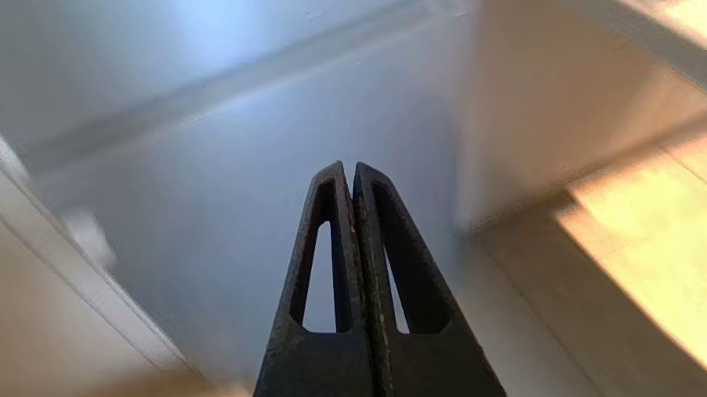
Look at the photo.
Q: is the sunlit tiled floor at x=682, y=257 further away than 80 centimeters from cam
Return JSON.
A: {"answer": true}
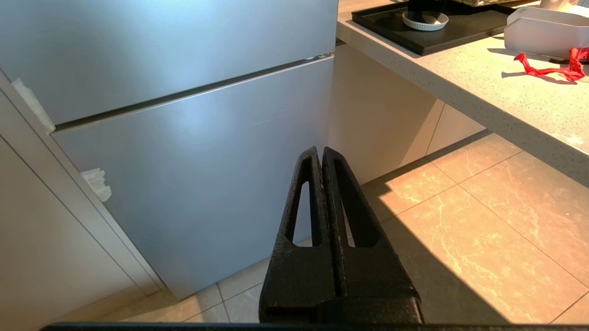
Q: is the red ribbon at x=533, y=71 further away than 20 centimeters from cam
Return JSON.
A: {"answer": true}
